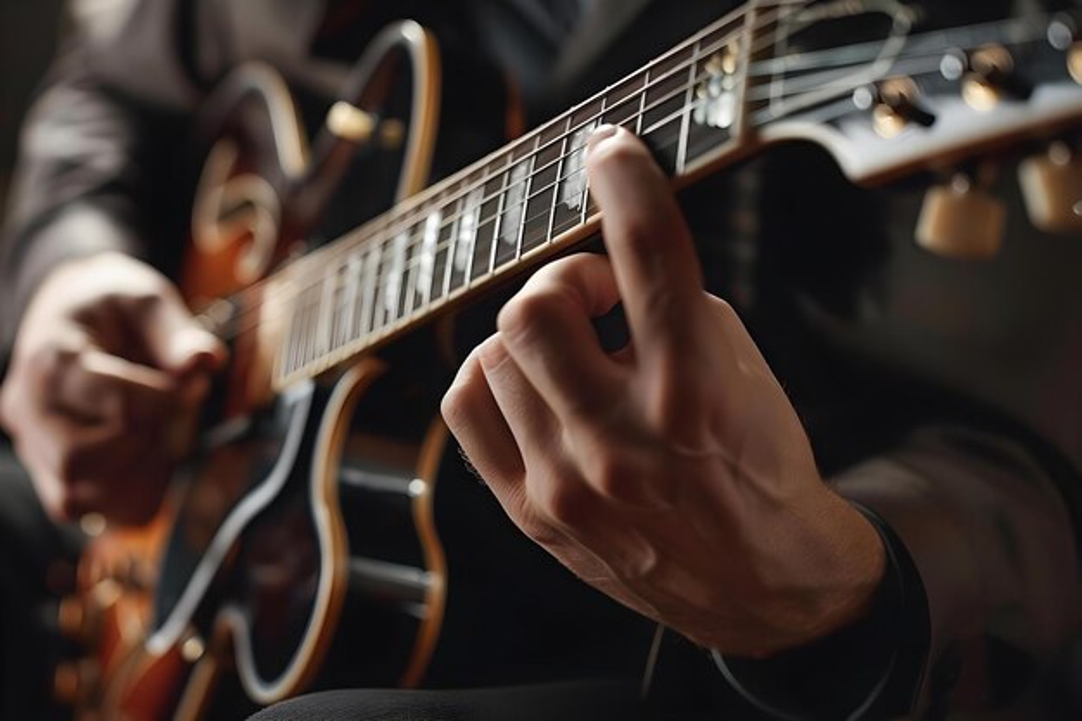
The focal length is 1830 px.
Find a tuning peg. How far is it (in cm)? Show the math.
Pixel: (960, 220)
Edge pixels: (920, 213), (1001, 229)
Size in the image = √((1001 − 920)² + (229 − 213)²) = 83 px
Real size ≈ 1.9 cm
Distance from the camera = focal length × real size / size in the image = 1830 × 1.9 / 83 = 41.9 cm
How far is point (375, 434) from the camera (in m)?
0.591
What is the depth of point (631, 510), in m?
0.410
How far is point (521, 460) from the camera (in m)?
0.434
